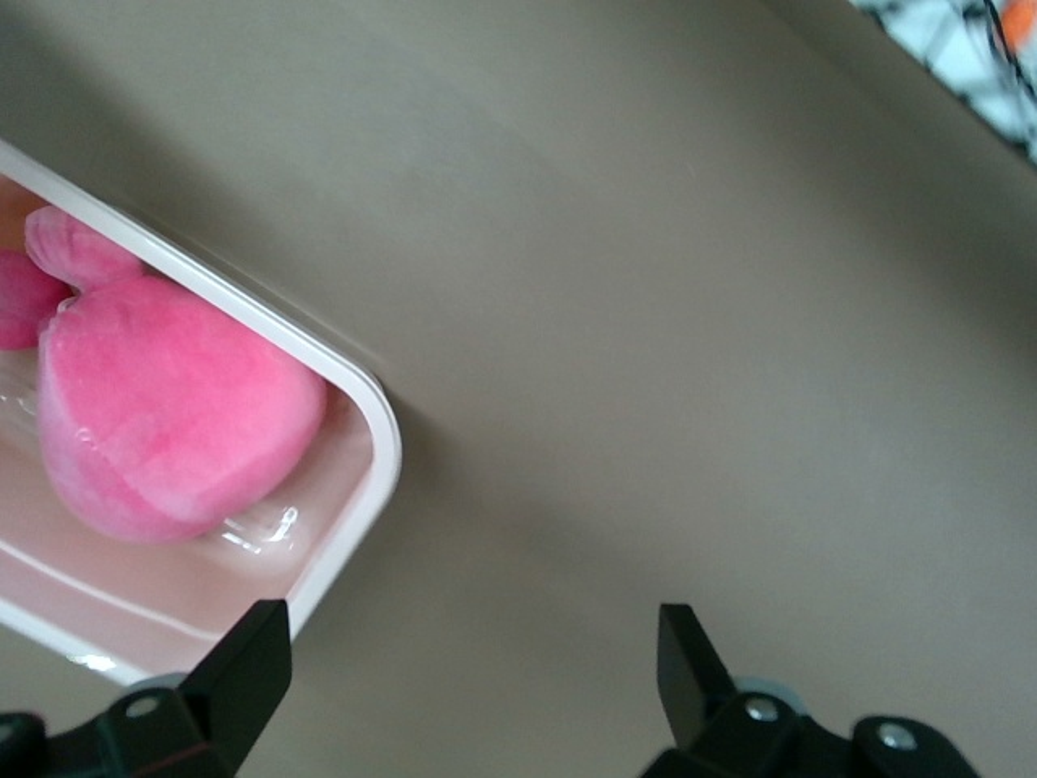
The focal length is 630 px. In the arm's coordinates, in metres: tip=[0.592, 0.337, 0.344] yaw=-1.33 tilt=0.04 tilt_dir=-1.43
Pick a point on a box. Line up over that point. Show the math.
Box: pixel (132, 611)
Going straight down, the gripper lands at: (487, 415)
Error right in the image ≈ -0.233 m
Error up in the image ≈ -0.111 m
Image right, in the arm's axes = (cos(yaw), sin(yaw)) = (cos(-1.33), sin(-1.33)) = (0.238, -0.971)
Image up, in the arm's axes = (-sin(yaw), cos(yaw)) = (0.971, 0.238)
Move = error right × image right + error up × image up = -0.233 × (0.238, -0.971) + (-0.111) × (0.971, 0.238) = (-0.163, 0.200) m
Target = tip + move = (0.592, 0.337) + (-0.163, 0.200) = (0.429, 0.537) m
Distance to move = √((-0.163)² + 0.200²) = 0.258 m
Lined up already (within 0.02 m)? 0.258 ≥ 0.02, so no
